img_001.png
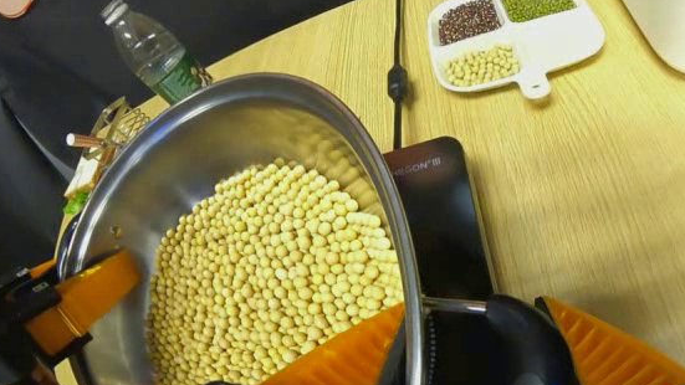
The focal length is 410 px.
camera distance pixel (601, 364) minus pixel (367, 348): -28 millimeters
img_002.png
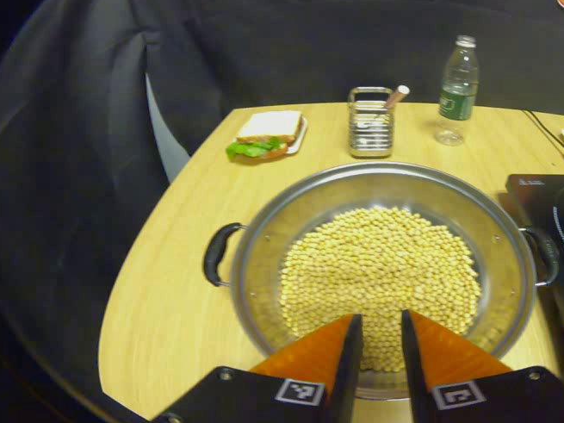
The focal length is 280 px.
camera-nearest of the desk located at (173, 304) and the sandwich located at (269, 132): the desk
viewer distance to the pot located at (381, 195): 315 millimeters
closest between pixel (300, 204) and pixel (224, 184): pixel (300, 204)
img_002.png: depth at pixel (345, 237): 304 millimeters
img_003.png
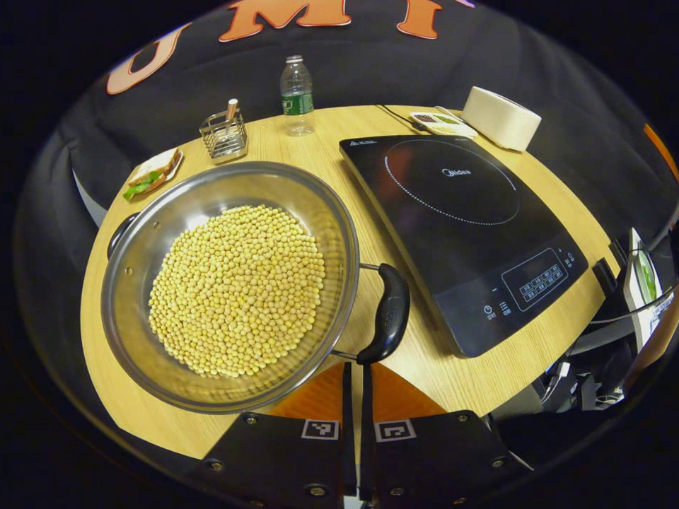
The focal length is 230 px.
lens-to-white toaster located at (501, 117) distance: 333 millimeters
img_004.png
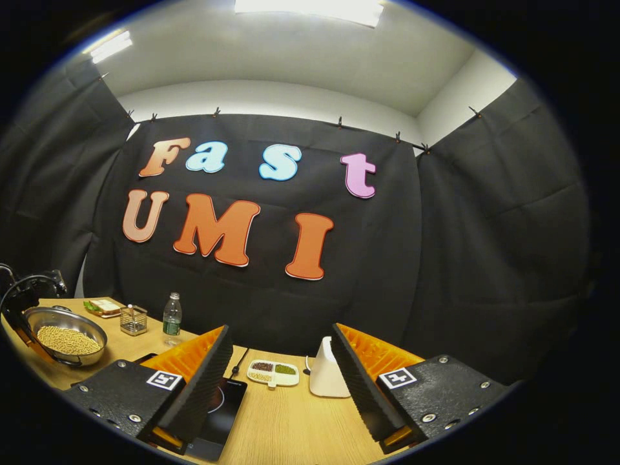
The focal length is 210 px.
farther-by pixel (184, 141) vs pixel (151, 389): 738 millimeters
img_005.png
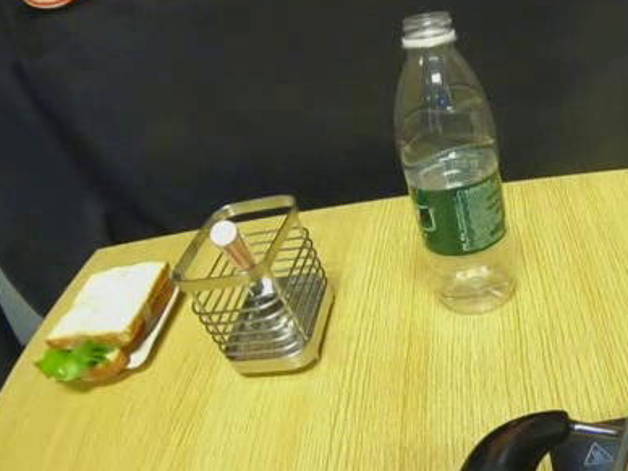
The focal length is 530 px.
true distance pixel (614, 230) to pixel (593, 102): 177 millimeters
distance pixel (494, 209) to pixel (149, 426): 299 millimeters
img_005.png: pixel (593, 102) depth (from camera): 440 millimeters
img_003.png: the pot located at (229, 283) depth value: 206 millimeters
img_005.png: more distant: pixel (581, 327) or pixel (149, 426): pixel (149, 426)
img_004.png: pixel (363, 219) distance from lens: 763 millimeters
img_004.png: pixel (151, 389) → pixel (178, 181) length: 905 millimeters
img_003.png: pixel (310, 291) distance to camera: 201 millimeters
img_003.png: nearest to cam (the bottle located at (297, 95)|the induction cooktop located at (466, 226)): the induction cooktop
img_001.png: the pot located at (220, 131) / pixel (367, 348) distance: 176 millimeters
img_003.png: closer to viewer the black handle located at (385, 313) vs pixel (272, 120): the black handle located at (385, 313)
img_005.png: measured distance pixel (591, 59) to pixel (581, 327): 312 millimeters
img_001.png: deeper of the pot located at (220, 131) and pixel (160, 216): pixel (160, 216)
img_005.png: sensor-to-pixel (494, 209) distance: 278 millimeters
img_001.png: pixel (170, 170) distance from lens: 260 millimeters
